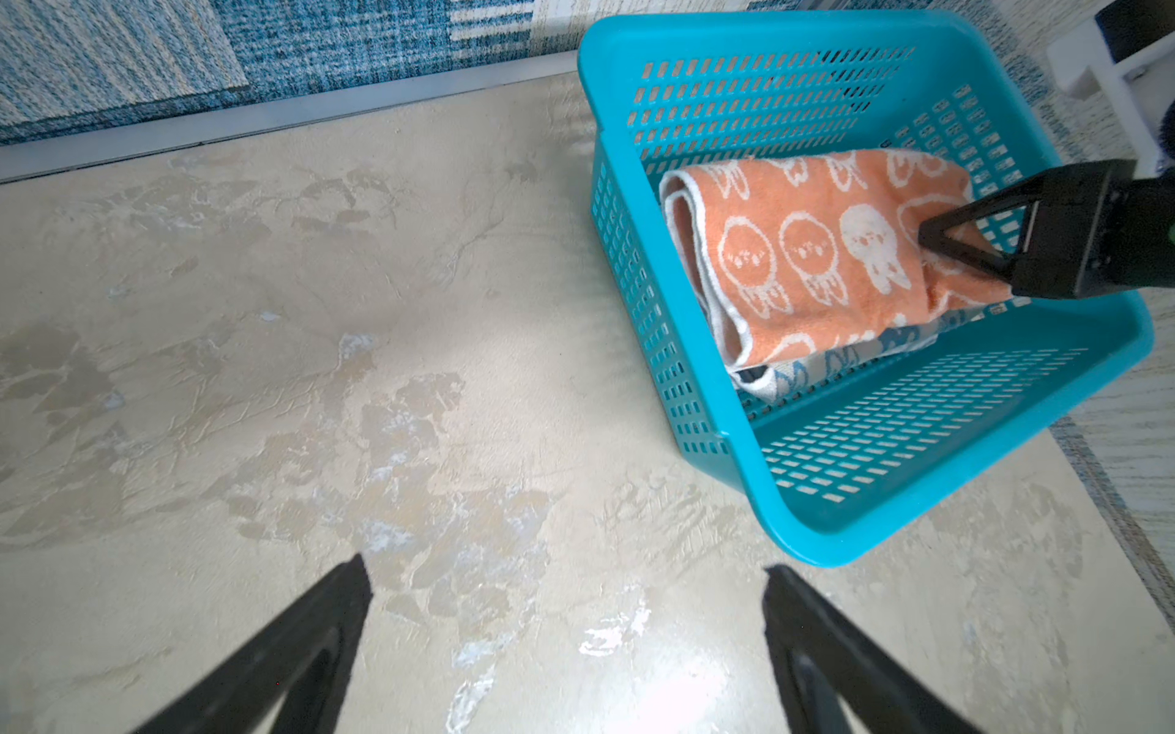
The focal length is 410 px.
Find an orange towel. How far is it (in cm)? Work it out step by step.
Position in the image: (809, 268)
Opposite edges: (812, 156), (861, 341)
Size in pixels = sqrt((861 - 812)^2 + (341 - 156)^2) = 191 px
Physical size: about 13.0 cm
Depth = focal length * physical size / size in pixels = 410 * 13.0 / 191 = 27.9 cm
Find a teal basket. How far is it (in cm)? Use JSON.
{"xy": [728, 85], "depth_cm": 26.9}
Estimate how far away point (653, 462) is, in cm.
26.9
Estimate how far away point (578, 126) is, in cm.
32.3
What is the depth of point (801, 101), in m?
0.312
